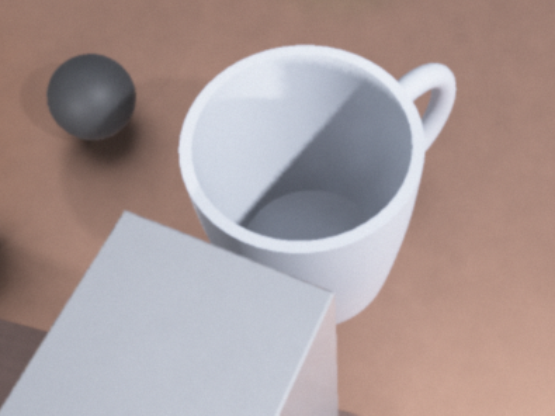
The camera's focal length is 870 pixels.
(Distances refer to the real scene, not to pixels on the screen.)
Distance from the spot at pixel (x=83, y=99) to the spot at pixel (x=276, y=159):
9 cm
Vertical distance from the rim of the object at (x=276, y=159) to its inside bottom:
9 cm
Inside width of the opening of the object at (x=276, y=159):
8 cm
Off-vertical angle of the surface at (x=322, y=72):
1°
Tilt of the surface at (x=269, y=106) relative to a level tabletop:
86°
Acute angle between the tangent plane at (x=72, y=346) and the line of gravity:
90°
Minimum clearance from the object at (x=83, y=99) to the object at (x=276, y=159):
7 cm
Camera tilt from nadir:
29°
